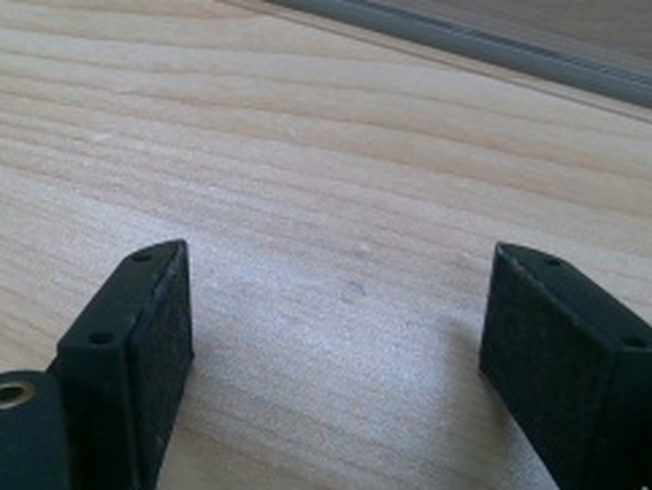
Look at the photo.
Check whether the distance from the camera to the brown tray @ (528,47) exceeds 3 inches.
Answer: Yes.
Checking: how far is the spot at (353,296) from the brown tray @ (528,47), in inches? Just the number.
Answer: 3.3
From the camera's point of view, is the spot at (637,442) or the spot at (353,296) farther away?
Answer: spot at (353,296)
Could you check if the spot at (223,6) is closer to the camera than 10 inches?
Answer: Yes.
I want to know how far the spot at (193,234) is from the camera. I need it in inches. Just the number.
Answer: 4.7
